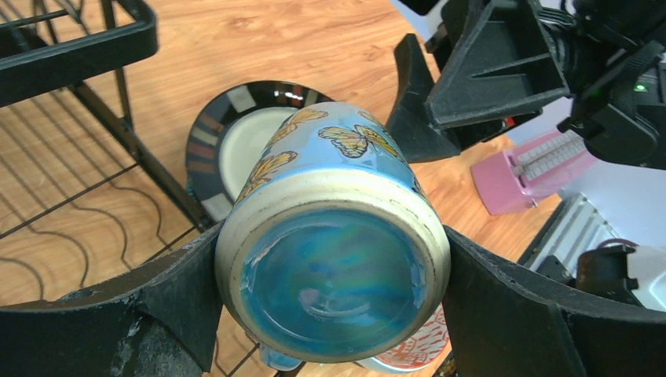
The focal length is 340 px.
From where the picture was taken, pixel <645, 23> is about 216 millimetres away.
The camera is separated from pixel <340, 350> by 119 millimetres.
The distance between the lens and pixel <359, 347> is 118 millimetres.
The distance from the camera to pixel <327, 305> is 114 millimetres.
